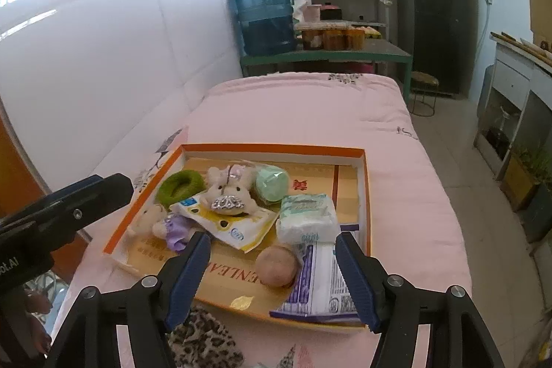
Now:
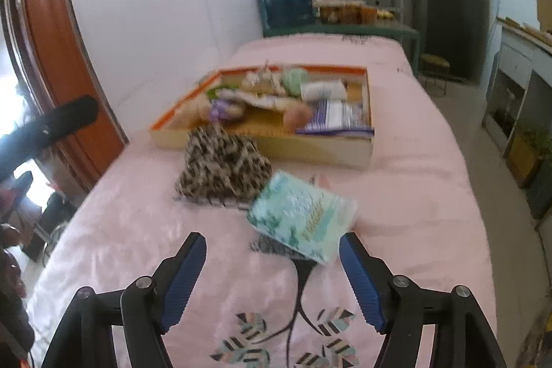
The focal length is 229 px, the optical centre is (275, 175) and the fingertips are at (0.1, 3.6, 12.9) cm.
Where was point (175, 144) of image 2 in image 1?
[132, 268]
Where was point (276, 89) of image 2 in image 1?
[244, 208]
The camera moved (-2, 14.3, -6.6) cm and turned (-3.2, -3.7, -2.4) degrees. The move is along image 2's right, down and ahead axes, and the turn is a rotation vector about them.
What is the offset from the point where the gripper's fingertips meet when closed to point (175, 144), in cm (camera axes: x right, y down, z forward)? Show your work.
Same point in image 1: (132, 268)
Lens distortion: too large to triangulate
Depth ≈ 29.8 cm
Right of the camera ≈ -14.0 cm
Down from the camera ≈ -4.3 cm
From the fingertips = (right, down, depth) - fingertips = (-14.0, -4.3, 29.8) - (0.1, 3.6, 12.9) = (-14.1, -7.9, 16.9) cm
Would closing now pinch that exact spot? no
